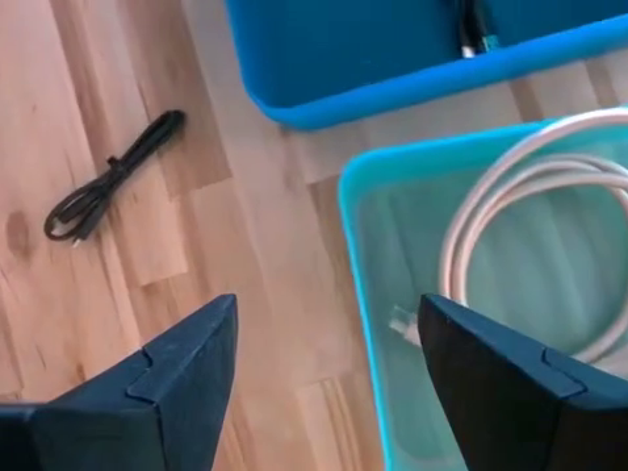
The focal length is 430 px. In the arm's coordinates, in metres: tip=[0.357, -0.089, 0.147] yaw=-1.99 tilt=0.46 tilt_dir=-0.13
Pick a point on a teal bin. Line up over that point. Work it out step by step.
Teal bin: pixel (393, 250)
Going straight down, the gripper lands at: (347, 287)
Gap right in the image ~ 0.028 m
Gap up in the image ~ 0.022 m
Image right, in the arm's axes = (cos(yaw), sin(yaw)) = (cos(-1.99), sin(-1.99)) = (-0.407, -0.913)
Image up, in the arm's axes = (-sin(yaw), cos(yaw)) = (0.913, -0.407)
Move = gap right * image right + gap up * image up = 0.028 * (-0.407, -0.913) + 0.022 * (0.913, -0.407) = (0.009, -0.035) m
Goal = tip + move = (0.357, -0.089) + (0.009, -0.035) = (0.366, -0.124) m
Distance to move = sqrt(0.009**2 + (-0.035)**2) = 0.036 m
Lined up before the move (within 0.02 m)? 0.036 >= 0.02, so no
